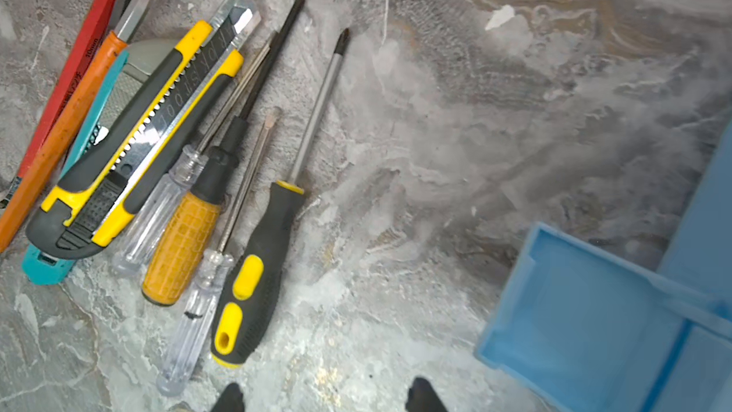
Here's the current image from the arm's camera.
<question>A list of the two items meant to run from left to right was accidentally written right to left. Which item heads that mistaken list, the boxy light-blue handle @ (597, 316) or the yellow-black cutter @ (151, 129)?</question>
<answer>the boxy light-blue handle</answer>
<question>After turning this image a quarter turn counterclockwise, is the boxy light-blue handle @ (597, 316) above or below the yellow-black cutter @ (151, 129)?</question>
<answer>above</answer>
